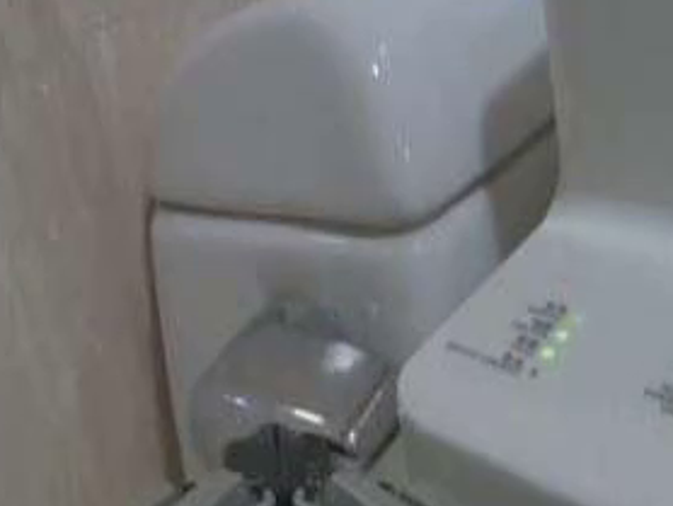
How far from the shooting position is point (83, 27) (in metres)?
0.345

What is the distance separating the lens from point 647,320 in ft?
0.681

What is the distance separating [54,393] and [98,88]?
10.6cm

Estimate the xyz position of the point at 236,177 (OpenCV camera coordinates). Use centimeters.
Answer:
(-4.0, -2.2, 30.1)

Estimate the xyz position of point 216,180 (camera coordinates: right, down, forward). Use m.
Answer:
(-0.048, -0.022, 0.308)

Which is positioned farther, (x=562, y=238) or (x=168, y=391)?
(x=168, y=391)

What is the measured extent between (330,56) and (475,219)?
0.065m

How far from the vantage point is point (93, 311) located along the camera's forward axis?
35.0 cm

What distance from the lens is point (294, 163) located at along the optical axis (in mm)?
279

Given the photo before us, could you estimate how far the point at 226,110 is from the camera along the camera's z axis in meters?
0.299

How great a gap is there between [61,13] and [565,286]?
0.772ft

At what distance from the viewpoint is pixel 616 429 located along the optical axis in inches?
7.07

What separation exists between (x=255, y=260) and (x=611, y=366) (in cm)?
14.2

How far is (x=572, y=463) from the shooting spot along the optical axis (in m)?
0.173

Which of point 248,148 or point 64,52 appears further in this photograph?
point 64,52

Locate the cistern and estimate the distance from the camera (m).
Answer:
(359,117), 0.258 m

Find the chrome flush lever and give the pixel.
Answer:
(296,391)

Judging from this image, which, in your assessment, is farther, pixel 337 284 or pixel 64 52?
pixel 64 52

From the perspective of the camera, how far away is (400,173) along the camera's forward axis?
0.845ft
